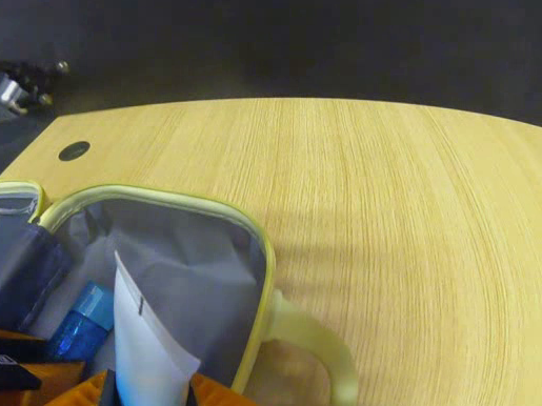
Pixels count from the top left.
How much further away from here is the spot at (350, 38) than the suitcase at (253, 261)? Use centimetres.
13.2 cm.
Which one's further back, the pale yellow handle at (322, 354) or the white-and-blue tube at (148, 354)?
The pale yellow handle.
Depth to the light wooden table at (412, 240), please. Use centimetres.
32.3 cm.
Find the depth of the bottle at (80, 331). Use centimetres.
21.1 cm.
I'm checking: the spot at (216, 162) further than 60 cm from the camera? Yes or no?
No.
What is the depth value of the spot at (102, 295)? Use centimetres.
23.5 cm.
